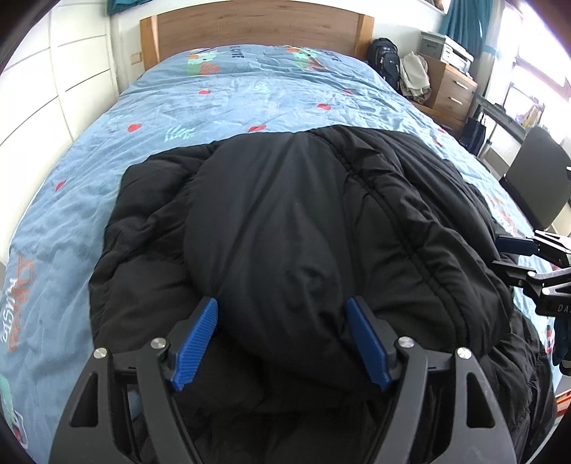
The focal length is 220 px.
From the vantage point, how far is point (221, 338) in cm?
11.9

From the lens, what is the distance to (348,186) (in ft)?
0.509

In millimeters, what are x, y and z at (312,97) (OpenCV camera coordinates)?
(95, -453, 588)

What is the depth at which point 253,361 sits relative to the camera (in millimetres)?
116

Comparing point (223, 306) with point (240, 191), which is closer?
point (223, 306)

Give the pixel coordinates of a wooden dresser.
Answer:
(449, 89)

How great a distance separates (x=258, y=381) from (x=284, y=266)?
2.86 inches

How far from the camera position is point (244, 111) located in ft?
1.563

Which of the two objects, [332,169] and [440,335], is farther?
[332,169]

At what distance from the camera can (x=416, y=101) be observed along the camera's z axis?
1179 millimetres

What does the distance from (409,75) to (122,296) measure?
6.140ft

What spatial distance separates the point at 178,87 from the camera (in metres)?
0.664

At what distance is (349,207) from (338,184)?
2.5 centimetres

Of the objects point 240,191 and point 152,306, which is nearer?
point 152,306

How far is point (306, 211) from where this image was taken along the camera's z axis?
0.142 metres

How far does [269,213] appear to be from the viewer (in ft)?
0.460

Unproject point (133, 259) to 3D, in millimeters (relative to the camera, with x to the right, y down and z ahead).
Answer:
(-123, 16, 150)

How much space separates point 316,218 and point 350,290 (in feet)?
0.167

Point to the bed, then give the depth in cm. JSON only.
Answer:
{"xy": [106, 150], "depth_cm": 38.0}
